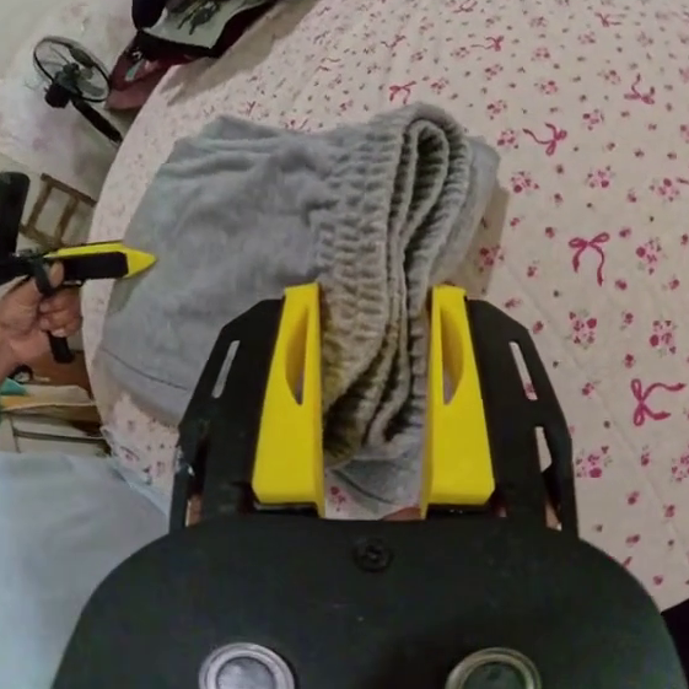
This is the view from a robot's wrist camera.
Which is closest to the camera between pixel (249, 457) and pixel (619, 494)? pixel (249, 457)
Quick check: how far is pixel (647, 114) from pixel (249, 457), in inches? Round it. around 14 inches
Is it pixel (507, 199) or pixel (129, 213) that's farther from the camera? pixel (129, 213)
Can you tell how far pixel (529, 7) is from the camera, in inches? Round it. around 9 inches
